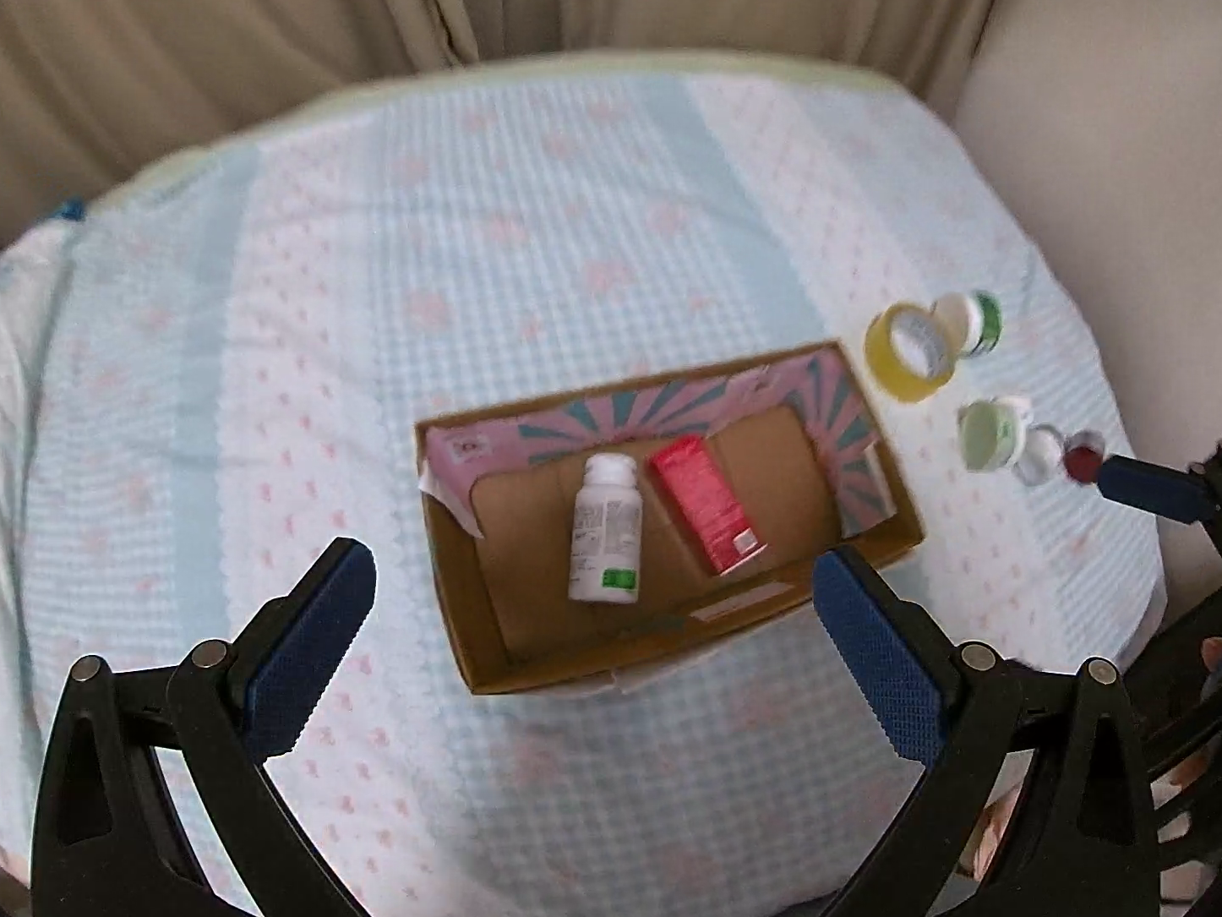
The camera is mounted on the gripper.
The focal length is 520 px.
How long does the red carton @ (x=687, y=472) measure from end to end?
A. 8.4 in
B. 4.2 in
B
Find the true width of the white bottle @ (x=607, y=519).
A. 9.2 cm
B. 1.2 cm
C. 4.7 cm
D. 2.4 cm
C
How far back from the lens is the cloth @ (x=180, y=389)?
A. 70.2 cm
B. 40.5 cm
B
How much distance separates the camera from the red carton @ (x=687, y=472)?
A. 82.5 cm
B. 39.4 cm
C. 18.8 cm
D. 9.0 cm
B
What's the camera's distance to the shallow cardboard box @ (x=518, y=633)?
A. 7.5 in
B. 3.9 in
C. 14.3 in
C
